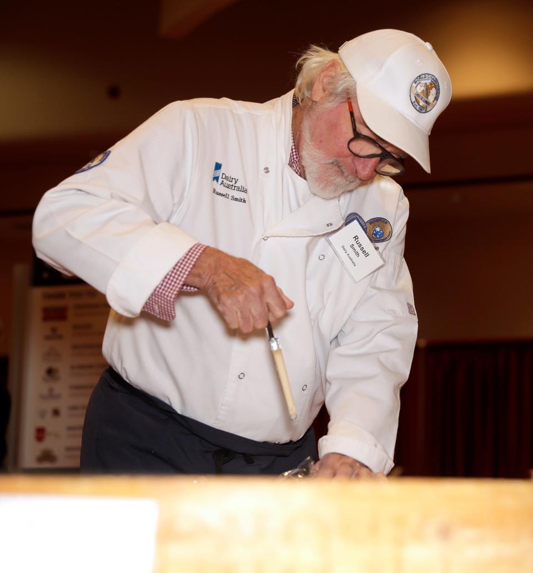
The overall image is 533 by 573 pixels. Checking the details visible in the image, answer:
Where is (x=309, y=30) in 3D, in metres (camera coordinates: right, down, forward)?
(0.26, -1.54, 4.58)

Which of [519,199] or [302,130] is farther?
[519,199]

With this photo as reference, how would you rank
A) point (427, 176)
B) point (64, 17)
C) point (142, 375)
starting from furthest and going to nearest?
point (427, 176) → point (64, 17) → point (142, 375)

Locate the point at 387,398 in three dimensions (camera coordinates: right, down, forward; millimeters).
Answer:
(247, 229, 1556)

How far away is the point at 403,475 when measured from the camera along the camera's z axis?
693 centimetres

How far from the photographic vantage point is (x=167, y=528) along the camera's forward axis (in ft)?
1.68

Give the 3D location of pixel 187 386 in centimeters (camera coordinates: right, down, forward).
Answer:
(-15, 19, 146)

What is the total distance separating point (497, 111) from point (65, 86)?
3.01 meters

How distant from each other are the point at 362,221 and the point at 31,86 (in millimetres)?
4295

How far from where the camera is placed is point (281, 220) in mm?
1572

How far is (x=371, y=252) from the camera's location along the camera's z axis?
64.7 inches

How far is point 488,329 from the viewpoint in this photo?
7230 mm

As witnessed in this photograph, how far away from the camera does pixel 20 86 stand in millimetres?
5383

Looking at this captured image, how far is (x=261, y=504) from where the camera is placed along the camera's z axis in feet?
1.67

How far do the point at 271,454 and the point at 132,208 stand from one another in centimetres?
57

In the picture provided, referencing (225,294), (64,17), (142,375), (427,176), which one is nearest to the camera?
(225,294)

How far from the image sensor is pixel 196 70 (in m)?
5.05

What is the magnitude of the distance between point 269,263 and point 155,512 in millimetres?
1047

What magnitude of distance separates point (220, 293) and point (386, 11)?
3.57 meters

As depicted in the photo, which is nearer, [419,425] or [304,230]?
[304,230]

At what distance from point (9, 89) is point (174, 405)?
4614 millimetres

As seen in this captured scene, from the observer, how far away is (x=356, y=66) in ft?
5.09
